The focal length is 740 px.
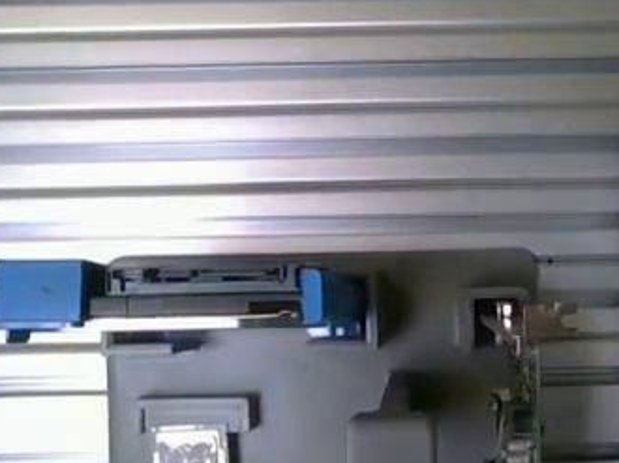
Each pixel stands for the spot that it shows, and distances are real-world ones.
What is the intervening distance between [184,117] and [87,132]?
0.051 m

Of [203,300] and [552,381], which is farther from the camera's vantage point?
[552,381]

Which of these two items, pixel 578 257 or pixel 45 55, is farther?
pixel 45 55

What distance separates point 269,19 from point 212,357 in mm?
173

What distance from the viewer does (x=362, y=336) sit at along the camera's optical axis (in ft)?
1.098

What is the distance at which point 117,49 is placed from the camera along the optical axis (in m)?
0.406

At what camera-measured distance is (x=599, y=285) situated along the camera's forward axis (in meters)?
0.359

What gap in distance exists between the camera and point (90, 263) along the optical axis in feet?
0.787

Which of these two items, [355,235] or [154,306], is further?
[355,235]

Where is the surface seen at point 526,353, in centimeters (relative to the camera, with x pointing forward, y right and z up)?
(28.4, 8.6, -4.8)

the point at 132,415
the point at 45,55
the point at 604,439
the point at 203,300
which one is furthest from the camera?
the point at 45,55

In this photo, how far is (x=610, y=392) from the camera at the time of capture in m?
0.353

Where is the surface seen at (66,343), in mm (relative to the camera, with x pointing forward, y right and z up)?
(399, -123, -59)

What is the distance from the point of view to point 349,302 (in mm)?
314

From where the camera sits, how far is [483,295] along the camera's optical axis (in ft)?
1.073

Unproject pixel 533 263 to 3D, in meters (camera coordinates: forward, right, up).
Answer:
(0.363, 0.113, -0.016)

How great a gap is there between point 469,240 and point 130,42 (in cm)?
20.0

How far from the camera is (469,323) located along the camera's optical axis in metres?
0.327

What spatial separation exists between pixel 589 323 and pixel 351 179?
0.142 m

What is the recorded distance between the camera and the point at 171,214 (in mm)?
395

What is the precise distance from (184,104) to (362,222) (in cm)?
10.9

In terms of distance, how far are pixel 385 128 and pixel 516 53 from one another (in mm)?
77

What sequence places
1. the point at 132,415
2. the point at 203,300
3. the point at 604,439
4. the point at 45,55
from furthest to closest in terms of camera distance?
the point at 45,55
the point at 132,415
the point at 604,439
the point at 203,300
